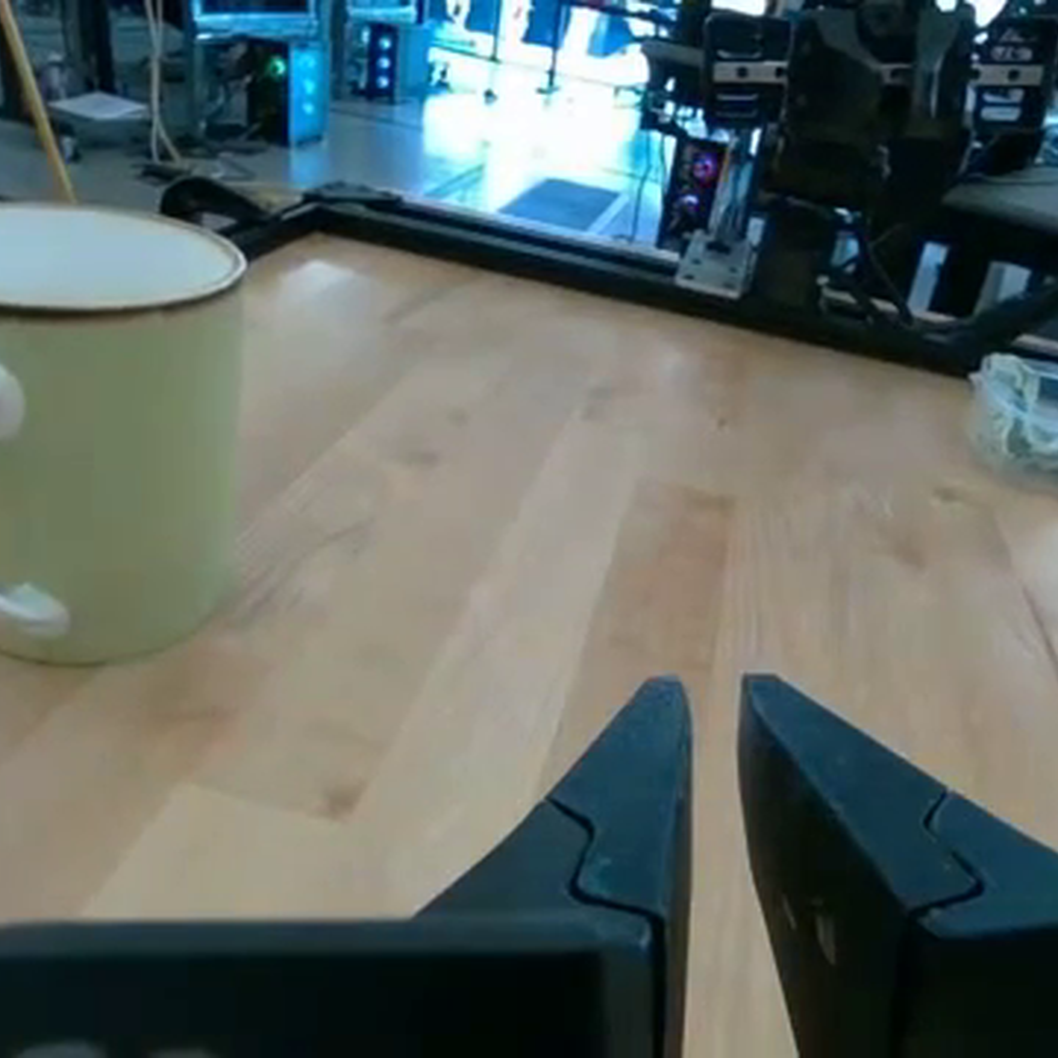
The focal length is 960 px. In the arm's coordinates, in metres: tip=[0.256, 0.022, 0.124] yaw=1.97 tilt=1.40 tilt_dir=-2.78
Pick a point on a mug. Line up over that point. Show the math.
Mug: at (54, 310)
Going straight down, the gripper lands: below the image
Gap right in the image ≈ -0.148 m
Gap up in the image ≈ 0.147 m
Image right, in the arm's axes = (cos(yaw), sin(yaw)) = (cos(1.97), sin(1.97)) = (-0.389, 0.921)
Image up, in the arm's axes = (-sin(yaw), cos(yaw)) = (-0.921, -0.389)
Move = gap right × image right + gap up × image up = -0.148 × (-0.389, 0.921) + 0.147 × (-0.921, -0.389) = (-0.078, -0.193) m
Goal = tip + move = (0.256, 0.022) + (-0.078, -0.193) = (0.178, -0.171) m
Length of the move = √((-0.078)² + (-0.193)²) = 0.208 m
Lined up before moving (within 0.02 m)? 0.208 ≥ 0.02, so no
